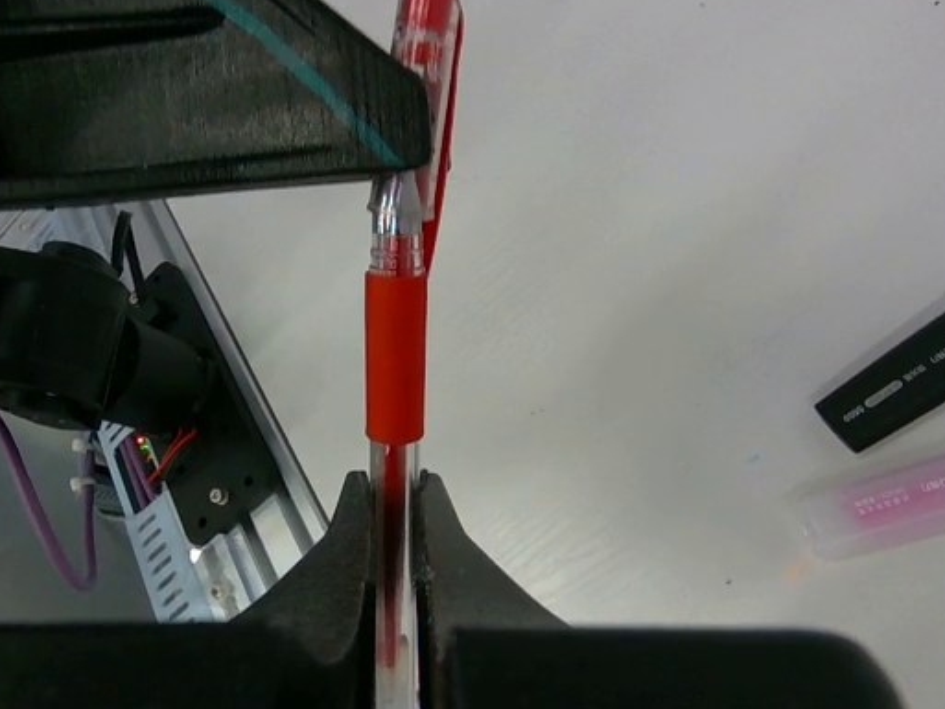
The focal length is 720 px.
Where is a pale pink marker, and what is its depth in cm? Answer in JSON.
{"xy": [934, 498], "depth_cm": 25.1}
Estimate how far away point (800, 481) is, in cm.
28.4
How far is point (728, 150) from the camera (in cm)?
33.4
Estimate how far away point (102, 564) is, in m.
0.47
